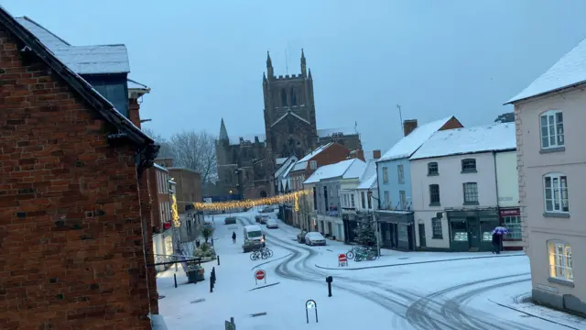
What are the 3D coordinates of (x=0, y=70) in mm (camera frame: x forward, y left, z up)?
(7234, 4002, 1296)

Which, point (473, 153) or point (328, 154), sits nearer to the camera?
point (473, 153)

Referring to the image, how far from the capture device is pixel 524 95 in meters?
20.4

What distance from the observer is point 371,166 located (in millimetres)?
53125

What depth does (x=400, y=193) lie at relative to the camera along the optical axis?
42.3 m

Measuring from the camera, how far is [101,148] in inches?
294

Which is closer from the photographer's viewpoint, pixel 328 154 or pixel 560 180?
pixel 560 180

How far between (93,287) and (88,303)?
0.24 meters

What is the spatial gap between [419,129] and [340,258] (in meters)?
15.9

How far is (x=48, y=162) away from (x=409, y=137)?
4054cm

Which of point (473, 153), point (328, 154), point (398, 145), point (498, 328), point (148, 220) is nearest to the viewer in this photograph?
point (148, 220)

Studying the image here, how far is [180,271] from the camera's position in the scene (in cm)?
3688

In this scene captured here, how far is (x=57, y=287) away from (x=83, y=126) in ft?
7.43

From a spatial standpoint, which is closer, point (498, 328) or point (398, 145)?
point (498, 328)

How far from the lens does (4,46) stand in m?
7.25

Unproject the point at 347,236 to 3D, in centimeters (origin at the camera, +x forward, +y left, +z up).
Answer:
(5259, -542, -715)

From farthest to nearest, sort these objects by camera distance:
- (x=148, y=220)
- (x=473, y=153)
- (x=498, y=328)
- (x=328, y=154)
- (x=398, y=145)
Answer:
(x=328, y=154), (x=398, y=145), (x=473, y=153), (x=498, y=328), (x=148, y=220)

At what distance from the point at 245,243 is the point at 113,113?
136 ft

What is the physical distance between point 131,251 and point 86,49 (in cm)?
523

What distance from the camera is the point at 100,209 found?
295 inches

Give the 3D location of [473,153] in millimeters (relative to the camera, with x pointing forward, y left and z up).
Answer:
(36750, -12567, 795)

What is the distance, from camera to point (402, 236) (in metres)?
42.1

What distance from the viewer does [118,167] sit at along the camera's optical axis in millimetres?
7527
